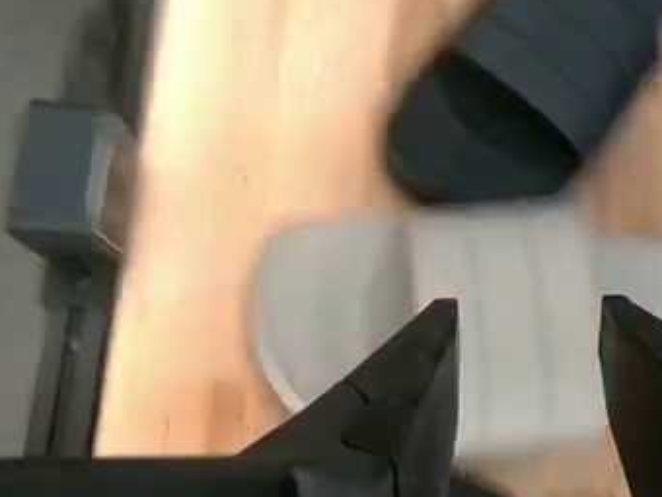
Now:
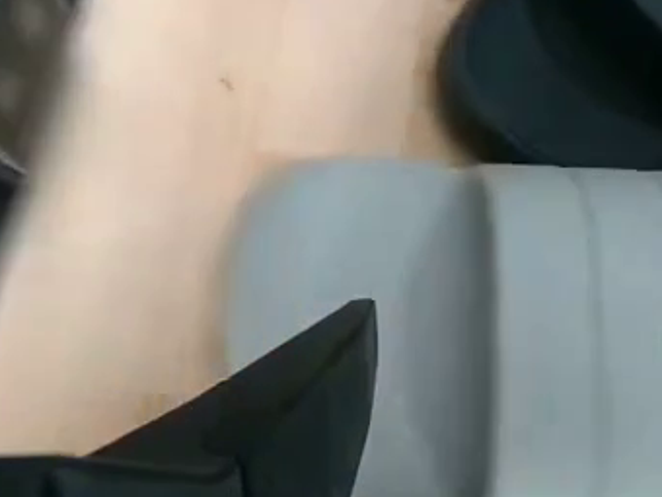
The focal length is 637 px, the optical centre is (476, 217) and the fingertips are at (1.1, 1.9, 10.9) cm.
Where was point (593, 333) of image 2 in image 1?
[480, 321]
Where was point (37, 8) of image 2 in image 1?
[124, 158]
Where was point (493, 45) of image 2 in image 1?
[416, 126]
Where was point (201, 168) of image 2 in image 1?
[230, 233]
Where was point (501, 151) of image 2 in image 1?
[429, 196]
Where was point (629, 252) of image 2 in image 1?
[503, 264]
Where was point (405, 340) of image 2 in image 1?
[368, 335]
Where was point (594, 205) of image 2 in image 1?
[477, 239]
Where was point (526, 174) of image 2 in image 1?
[434, 221]
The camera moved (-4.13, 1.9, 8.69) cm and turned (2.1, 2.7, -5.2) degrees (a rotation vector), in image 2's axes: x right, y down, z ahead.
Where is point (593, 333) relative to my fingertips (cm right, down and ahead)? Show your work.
Match in image 1: (480, 321)
Lens distortion: small
With the camera's turn undone = (480, 321) rotated by (-2.1, -2.7, 5.2) degrees = (439, 344)
Disparity in x = 439 - 593 = -154 px
Pixels from centre = 439 - 476 = -37 px
Depth = (focal length × move right - pixels from centre × move ahead) / disparity = (637 × (-4.13) - (-37) × 8.69) / (-154) = (-2630.81 - (-321.53)) / (-154) = -2309.28 / (-154) = 15.0 cm
Right of the camera = (x - centre x) × depth / focal length = (593 - 476) × 15.0 / 637 = 2.8 cm
Down from the camera = (y - centre y) × depth / focal length = (333 - 217) × 15.0 / 637 = 2.7 cm
Offset = (right, down, depth) - fingertips = (2.8, 2.7, 15.0) - (1.1, 1.9, 10.9) = (1.7, 0.8, 4.1) cm
Would closing now pinch that exact spot? no
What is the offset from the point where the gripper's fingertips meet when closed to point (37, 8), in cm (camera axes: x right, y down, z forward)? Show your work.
Match in image 1: (124, 158)
Lens distortion: small
With the camera's turn undone = (124, 158) rotated by (-2.1, -2.7, 5.2) degrees = (91, 146)
Disparity in y = 146 - 8 = 138 px
Pixels from centre = 146 - 217 = -71 px
Depth = (focal length × move down - pixels from centre × move ahead) / disparity = (637 × 1.9 - (-71) × 8.69) / 138 = (1210.3 - (-616.99)) / 138 = 1827.29 / 138 = 13.2 cm
Right of the camera = (x - centre x) × depth / focal length = (37 - 476) × 13.2 / 637 = -9.1 cm
Down from the camera = (y - centre y) × depth / focal length = (8 - 217) × 13.2 / 637 = -4.3 cm
Offset = (right, down, depth) - fingertips = (-9.1, -4.3, 13.2) - (1.1, 1.9, 10.9) = (-10.2, -6.2, 2.3) cm
Would closing now pinch that exact spot? no
